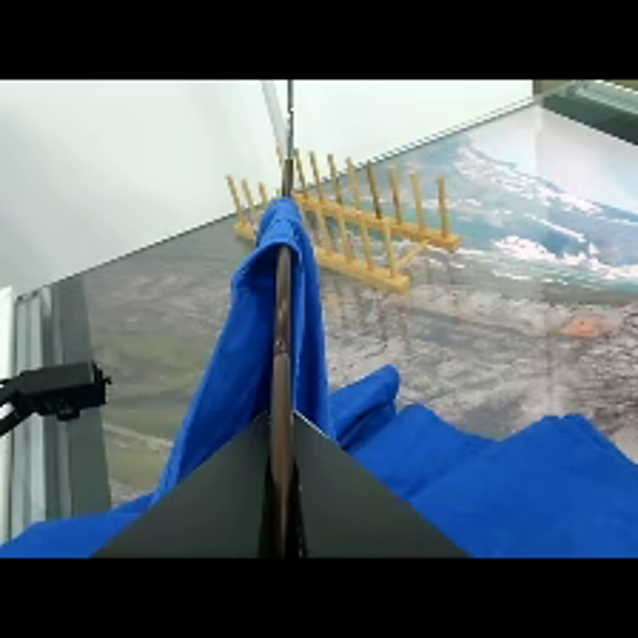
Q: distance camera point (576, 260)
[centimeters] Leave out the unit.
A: 81.4
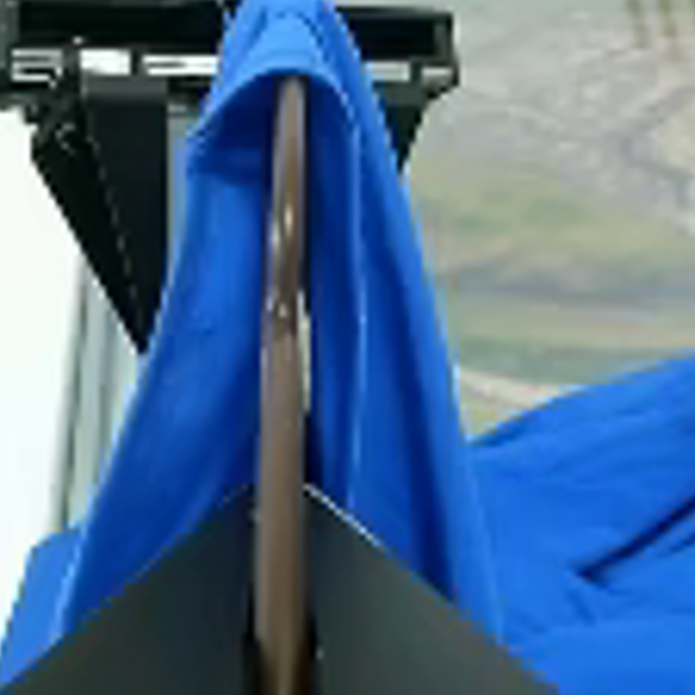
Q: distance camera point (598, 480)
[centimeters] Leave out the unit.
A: 60.0
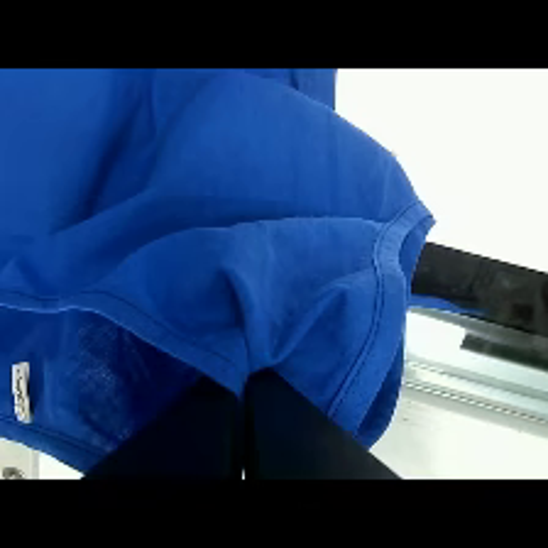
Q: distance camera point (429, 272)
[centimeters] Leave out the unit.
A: 33.9
